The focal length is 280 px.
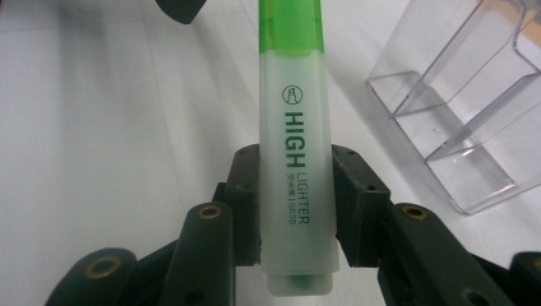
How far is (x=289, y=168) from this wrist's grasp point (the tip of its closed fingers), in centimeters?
3.5

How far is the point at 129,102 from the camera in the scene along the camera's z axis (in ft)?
0.63

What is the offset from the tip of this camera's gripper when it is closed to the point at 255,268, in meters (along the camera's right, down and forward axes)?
(-0.016, 0.053, 0.030)

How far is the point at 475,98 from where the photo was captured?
6.13 inches

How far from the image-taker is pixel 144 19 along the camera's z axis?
240mm

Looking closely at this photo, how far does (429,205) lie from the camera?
0.18m

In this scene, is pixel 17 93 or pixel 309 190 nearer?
pixel 309 190

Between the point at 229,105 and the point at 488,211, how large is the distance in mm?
190

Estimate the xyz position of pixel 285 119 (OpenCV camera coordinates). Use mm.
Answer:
(4, -10, 80)

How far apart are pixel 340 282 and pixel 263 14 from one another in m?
0.13

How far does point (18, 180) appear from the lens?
0.15 metres

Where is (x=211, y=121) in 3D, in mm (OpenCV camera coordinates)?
(-41, -21, 192)

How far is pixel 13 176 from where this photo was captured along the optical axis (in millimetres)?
154

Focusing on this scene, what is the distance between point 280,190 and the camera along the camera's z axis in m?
0.08

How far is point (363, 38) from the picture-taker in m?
0.27

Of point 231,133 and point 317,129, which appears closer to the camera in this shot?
point 317,129

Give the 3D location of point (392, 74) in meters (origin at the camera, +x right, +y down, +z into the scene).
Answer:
(0.097, -0.062, 0.220)

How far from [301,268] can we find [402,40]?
0.19 metres

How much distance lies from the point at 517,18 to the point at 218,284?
170 mm

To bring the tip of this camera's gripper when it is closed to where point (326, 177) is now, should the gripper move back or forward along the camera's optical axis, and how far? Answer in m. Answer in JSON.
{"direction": "back", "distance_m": 0.033}

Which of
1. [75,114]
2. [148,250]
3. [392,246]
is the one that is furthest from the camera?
[75,114]

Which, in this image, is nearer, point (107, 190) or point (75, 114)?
point (107, 190)

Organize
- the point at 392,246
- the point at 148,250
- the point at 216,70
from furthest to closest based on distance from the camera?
1. the point at 216,70
2. the point at 148,250
3. the point at 392,246

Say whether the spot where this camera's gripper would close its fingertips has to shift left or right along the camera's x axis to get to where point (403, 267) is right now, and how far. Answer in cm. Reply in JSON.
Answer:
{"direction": "right", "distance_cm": 1.9}

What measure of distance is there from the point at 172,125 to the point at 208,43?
9.0cm

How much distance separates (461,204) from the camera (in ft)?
0.59

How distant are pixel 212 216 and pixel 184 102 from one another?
150 millimetres
